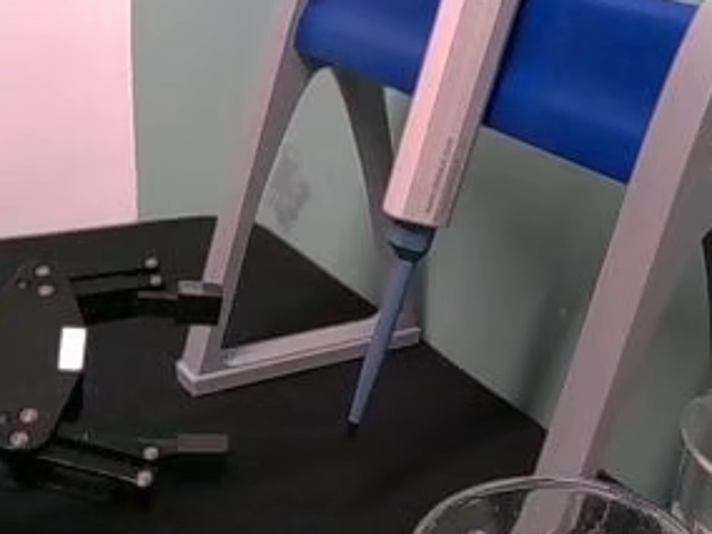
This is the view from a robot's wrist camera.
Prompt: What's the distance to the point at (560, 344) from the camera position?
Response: 571 mm.

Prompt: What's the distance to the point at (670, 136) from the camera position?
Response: 334 mm.

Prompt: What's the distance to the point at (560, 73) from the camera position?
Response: 391 mm.

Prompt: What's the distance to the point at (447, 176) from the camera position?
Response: 417 mm.

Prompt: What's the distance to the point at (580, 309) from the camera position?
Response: 552 mm.

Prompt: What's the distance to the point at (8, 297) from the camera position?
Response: 388 mm.

